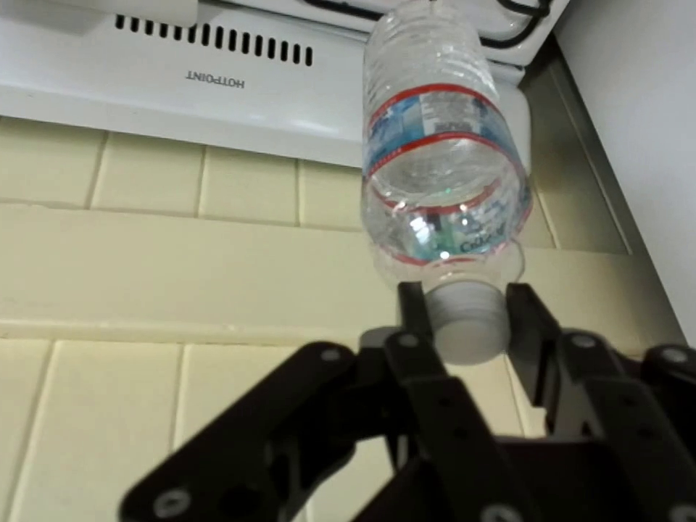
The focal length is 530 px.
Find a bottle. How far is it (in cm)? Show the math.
Location: (446, 201)
Edge pixels: (363, 180), (526, 183)
Apparent span = √((526 - 363)² + (183 - 180)²) = 163 px
Physical span ≈ 6.0 cm
Depth = focal length × physical span / apparent span = 530 × 6.0 / 163 = 19.5 cm
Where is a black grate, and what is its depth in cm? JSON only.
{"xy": [205, 35], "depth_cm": 44.4}
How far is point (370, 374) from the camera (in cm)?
12.2
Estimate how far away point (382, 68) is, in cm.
24.1
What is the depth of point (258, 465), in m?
0.088
